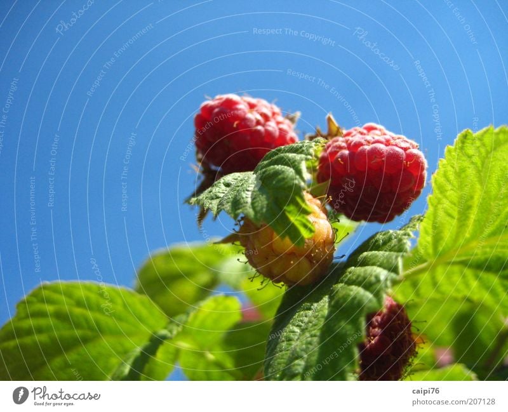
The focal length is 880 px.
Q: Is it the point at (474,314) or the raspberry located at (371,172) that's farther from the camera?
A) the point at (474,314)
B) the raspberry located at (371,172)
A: A
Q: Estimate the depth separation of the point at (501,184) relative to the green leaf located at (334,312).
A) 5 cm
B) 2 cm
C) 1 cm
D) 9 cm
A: B
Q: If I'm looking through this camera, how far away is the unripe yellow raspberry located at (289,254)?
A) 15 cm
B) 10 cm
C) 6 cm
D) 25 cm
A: A
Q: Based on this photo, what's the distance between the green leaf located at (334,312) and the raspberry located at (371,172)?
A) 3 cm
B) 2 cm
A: A
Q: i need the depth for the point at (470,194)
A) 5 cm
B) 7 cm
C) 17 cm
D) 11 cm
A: C
